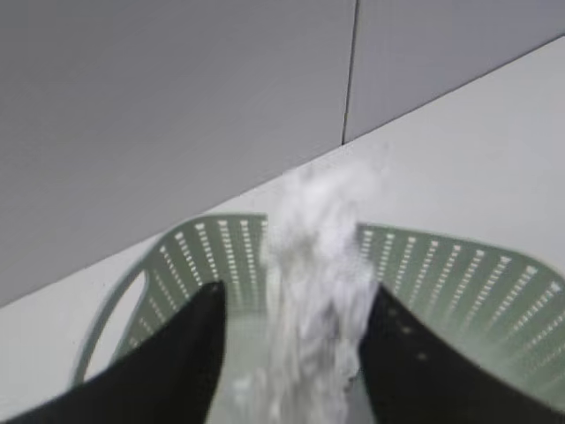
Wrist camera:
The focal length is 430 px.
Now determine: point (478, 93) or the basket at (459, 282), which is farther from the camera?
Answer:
Point (478, 93)
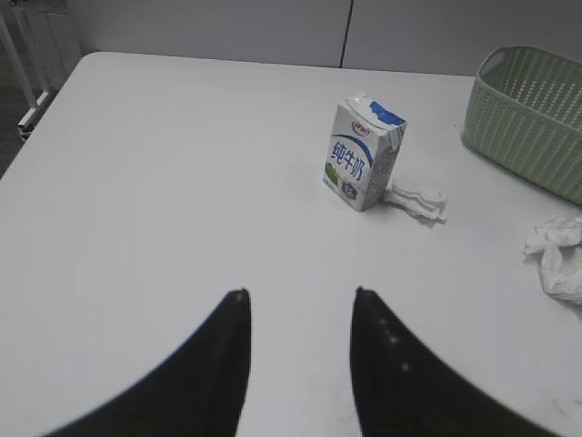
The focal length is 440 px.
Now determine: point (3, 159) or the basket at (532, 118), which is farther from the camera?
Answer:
Point (3, 159)
